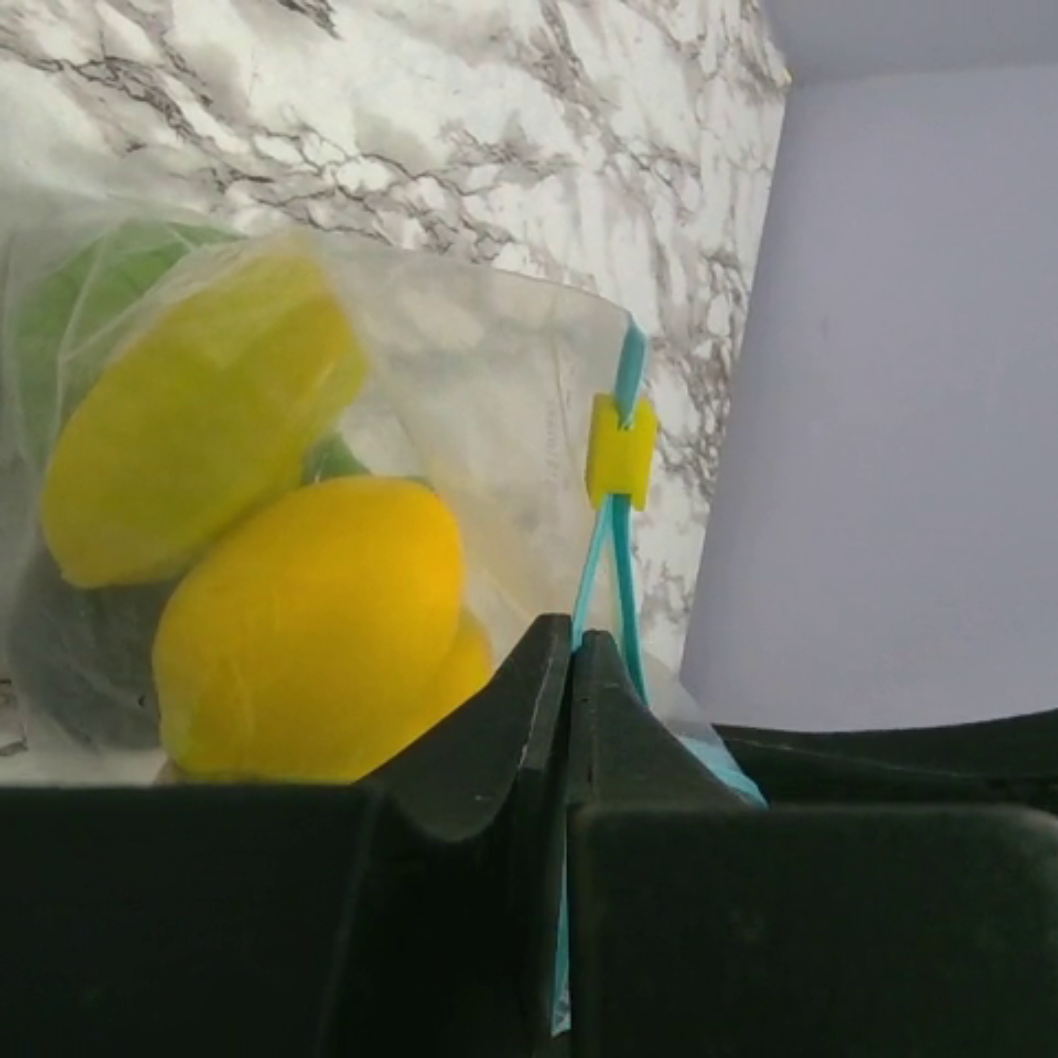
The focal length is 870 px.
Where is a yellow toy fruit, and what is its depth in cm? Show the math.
Pixel: (199, 424)
Opposite edges: (63, 572), (330, 285)
Size in pixels = √((330 - 63)² + (572 - 285)²) = 392 px
True size ≈ 10.6 cm
Depth = focal length × true size / size in pixels = 870 × 10.6 / 392 = 23.5 cm
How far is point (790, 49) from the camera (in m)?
0.85
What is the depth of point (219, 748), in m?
0.20
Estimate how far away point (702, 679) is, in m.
0.87
